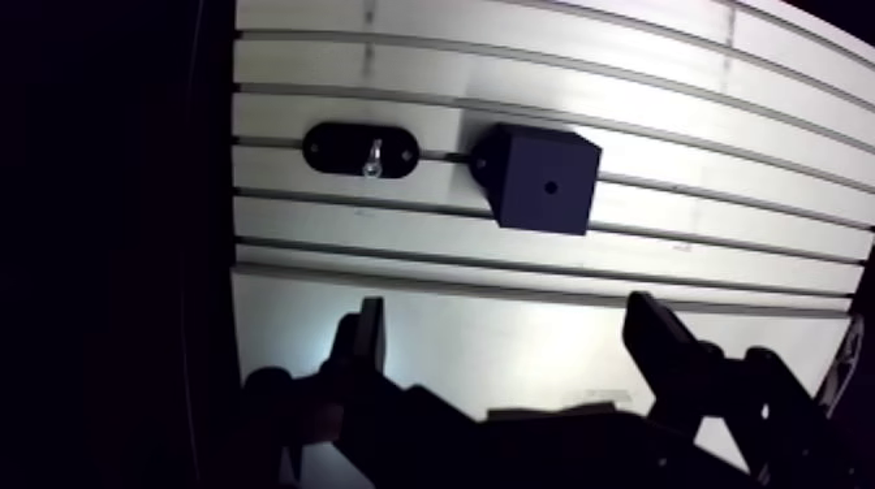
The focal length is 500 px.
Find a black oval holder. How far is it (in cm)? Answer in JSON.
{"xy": [333, 147], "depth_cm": 42.8}
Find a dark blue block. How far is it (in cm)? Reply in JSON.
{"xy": [521, 195], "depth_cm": 38.4}
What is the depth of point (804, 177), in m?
0.44
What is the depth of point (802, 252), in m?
0.48
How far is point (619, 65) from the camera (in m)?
0.41
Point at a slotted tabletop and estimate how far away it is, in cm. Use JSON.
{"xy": [729, 221], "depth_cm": 46.3}
